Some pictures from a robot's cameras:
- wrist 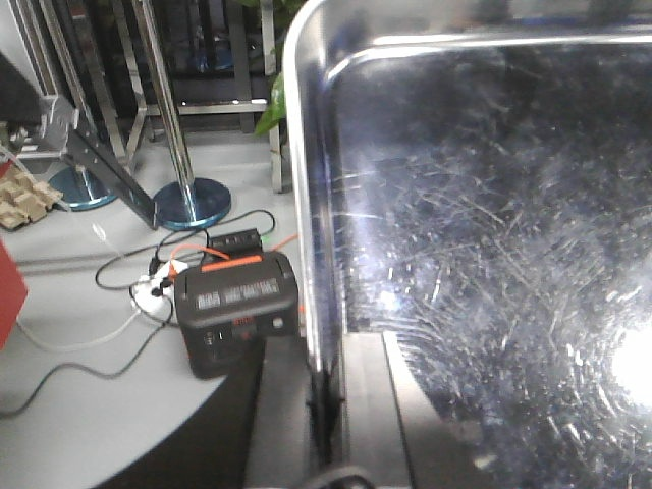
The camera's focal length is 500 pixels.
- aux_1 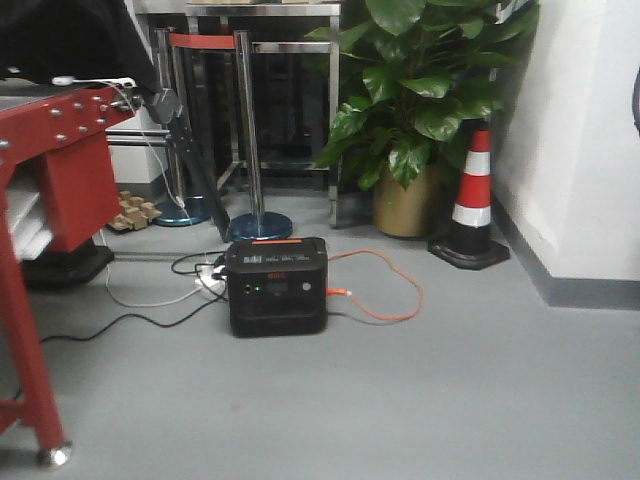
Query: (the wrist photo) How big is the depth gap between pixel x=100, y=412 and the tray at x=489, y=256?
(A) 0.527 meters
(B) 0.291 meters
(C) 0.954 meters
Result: C
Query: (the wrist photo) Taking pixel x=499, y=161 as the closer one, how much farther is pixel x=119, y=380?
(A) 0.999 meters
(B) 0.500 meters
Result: A
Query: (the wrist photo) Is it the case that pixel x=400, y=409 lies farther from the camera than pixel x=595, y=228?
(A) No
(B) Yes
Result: A
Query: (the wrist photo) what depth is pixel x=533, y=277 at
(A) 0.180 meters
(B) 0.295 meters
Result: A
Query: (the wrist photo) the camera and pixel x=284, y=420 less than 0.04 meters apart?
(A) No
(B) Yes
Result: A
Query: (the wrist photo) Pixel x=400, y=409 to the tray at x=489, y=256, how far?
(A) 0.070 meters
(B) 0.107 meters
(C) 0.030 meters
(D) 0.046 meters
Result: B
